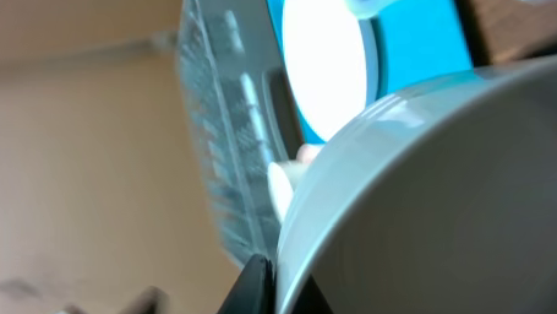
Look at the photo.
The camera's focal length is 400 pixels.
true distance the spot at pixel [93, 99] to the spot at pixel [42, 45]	207mm
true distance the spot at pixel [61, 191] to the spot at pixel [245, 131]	724mm
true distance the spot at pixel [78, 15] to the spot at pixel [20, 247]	624mm
